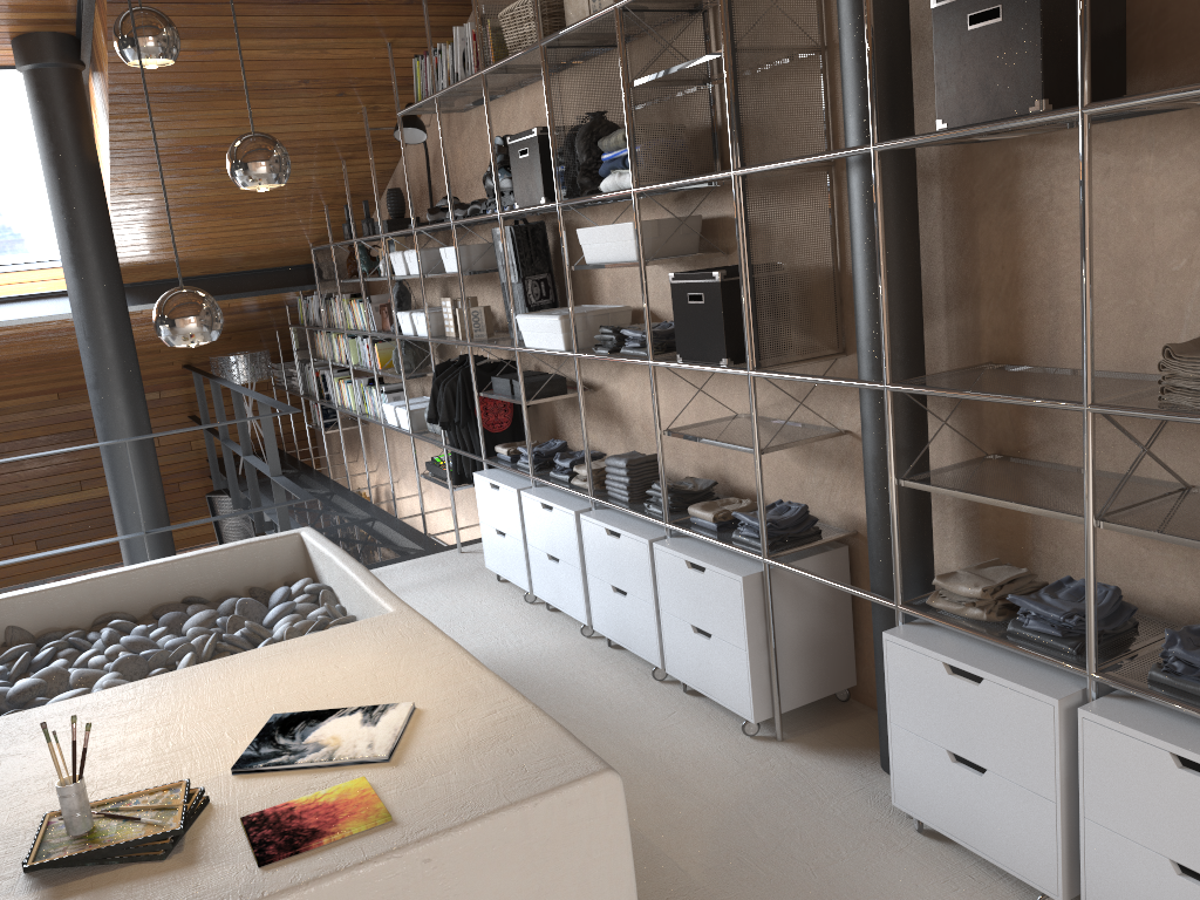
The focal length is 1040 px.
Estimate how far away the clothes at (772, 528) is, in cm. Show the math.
Edges: (733, 533), (817, 523)
Physical size ≈ 27.3 cm
Size in the image = sqrt((817 - 733)^2 + (533 - 523)^2) = 85 px
Depth = focal length * physical size / size in the image = 1040 * 27.3 / 85 = 334.0 cm
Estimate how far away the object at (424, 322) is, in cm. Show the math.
Edges: (397, 321), (444, 321)
Physical size ≈ 26.7 cm
Size in the image = 444 - 397 = 47 px
Depth = focal length * physical size / size in the image = 1040 * 26.7 / 47 = 590.8 cm
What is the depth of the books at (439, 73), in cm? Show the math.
Edges: (438, 45), (438, 92)
Physical size ≈ 22.7 cm
Size in the image = 92 - 45 = 47 px
Depth = focal length * physical size / size in the image = 1040 * 22.7 / 47 = 502.3 cm
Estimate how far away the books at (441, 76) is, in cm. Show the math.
Edges: (433, 53), (433, 93)
Physical size ≈ 19.4 cm
Size in the image = 93 - 53 = 40 px
Depth = focal length * physical size / size in the image = 1040 * 19.4 / 40 = 504.4 cm
